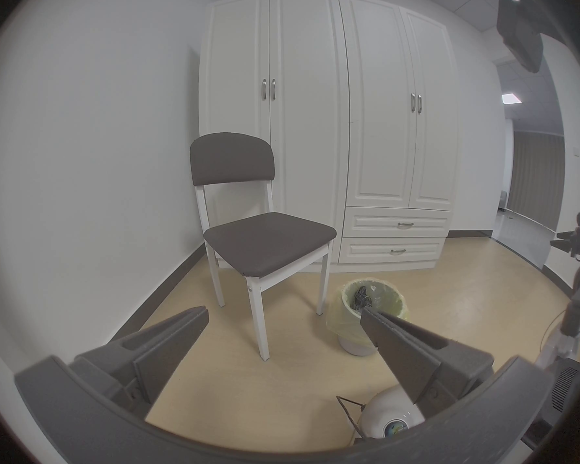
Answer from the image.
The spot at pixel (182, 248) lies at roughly 99.7 cm from the camera.
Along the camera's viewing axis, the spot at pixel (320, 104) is 70.0 cm out.
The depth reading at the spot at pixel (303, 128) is 75.2 cm.
